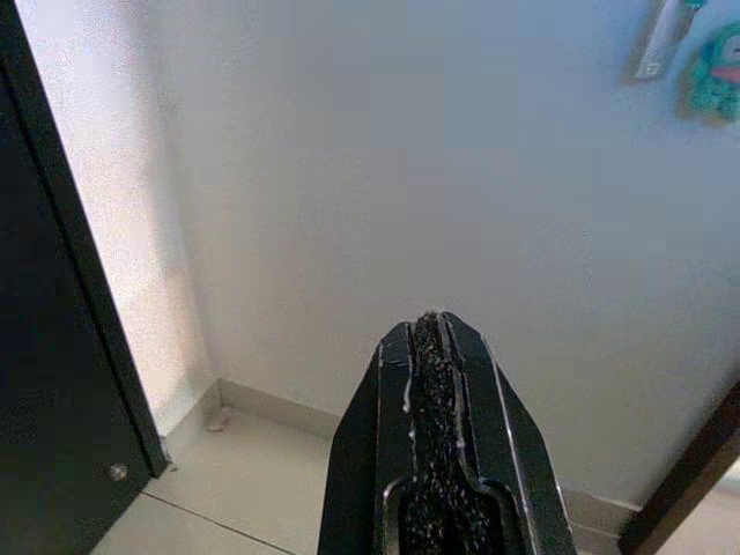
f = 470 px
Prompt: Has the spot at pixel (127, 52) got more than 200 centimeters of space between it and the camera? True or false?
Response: False.

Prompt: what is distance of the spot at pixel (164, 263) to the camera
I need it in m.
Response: 0.895

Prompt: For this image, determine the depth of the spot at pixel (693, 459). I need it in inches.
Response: 31.0

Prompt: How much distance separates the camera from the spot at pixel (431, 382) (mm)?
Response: 81

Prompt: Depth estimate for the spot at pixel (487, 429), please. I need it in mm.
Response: 72

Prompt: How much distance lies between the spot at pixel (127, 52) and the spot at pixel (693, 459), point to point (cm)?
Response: 111.3

